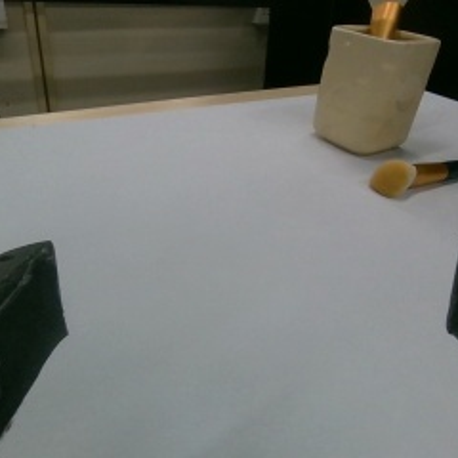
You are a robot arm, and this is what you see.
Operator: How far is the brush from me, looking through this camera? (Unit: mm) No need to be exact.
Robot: approximately 363 mm
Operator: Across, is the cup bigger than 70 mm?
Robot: yes
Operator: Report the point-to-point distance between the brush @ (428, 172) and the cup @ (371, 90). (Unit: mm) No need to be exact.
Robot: approximately 91 mm
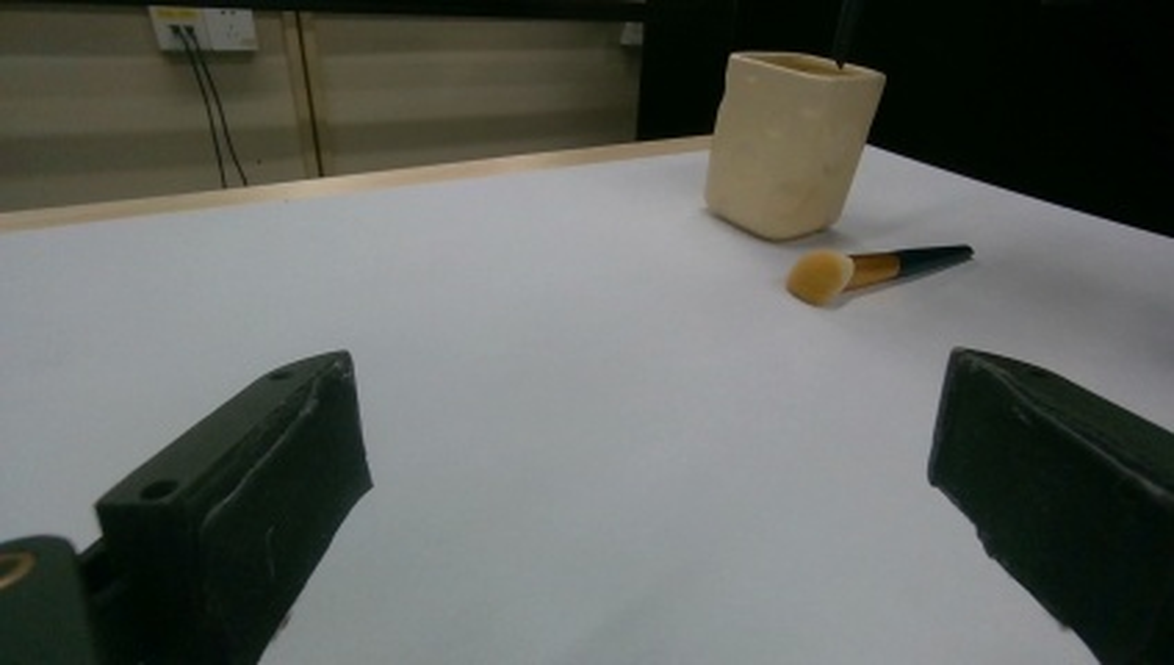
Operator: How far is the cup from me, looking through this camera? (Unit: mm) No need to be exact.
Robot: approximately 372 mm
